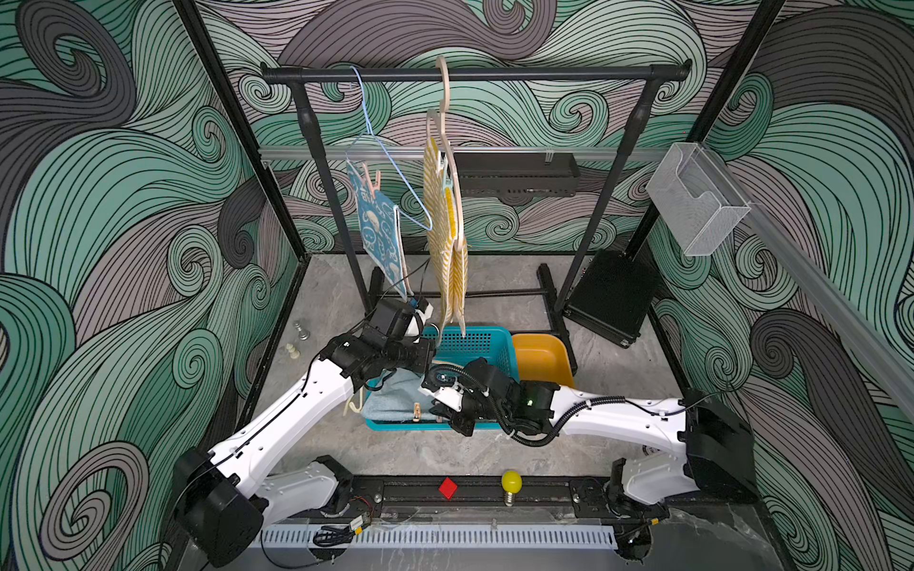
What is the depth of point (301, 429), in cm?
46.6
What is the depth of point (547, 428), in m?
0.55
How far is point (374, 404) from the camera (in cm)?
77.3
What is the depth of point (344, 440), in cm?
83.5
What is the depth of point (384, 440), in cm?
83.3
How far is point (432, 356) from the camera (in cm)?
75.5
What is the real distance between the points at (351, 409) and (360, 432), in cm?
11.2
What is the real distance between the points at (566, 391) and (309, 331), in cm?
77.0
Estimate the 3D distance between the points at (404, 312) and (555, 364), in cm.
54.6
